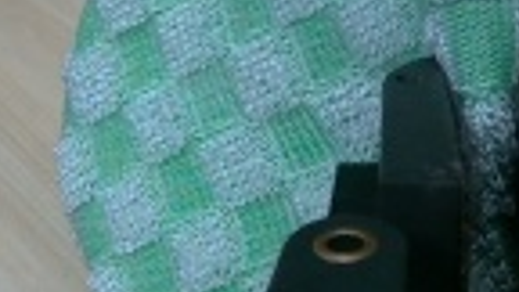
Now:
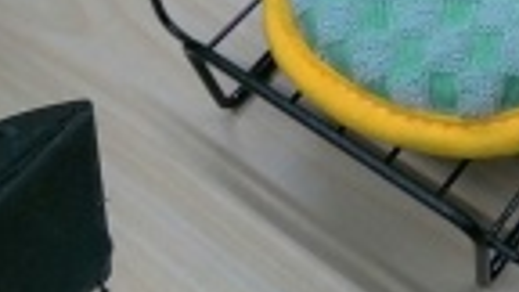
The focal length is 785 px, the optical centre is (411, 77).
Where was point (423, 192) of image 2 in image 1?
hidden
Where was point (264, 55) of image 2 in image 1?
out of view
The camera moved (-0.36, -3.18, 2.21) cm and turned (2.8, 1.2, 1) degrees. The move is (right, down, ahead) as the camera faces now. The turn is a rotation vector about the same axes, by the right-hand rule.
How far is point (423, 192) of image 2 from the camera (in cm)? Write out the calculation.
Same point in image 1: hidden, so can't triangulate
Estimated depth ≈ 20.5 cm
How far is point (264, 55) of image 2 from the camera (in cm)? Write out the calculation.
Same point in image 1: out of view, so can't triangulate
Estimated depth ≈ 27.4 cm
